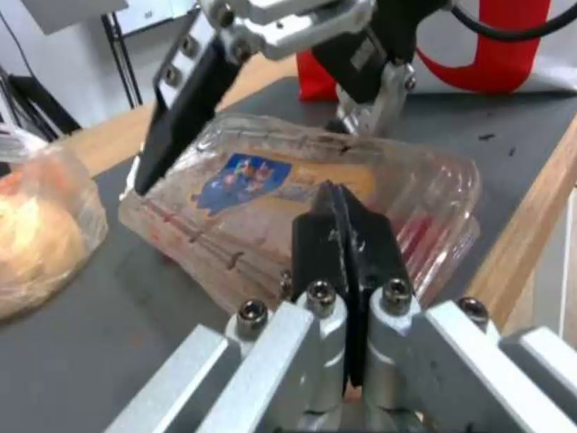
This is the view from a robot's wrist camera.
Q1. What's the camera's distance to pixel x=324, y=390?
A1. 9.3 cm

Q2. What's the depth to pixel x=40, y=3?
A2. 148.8 cm

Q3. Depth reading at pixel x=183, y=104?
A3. 11.3 cm

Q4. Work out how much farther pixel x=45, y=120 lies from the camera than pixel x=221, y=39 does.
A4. 181.0 cm

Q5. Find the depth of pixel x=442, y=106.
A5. 31.8 cm

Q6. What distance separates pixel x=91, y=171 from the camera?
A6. 42.1 cm

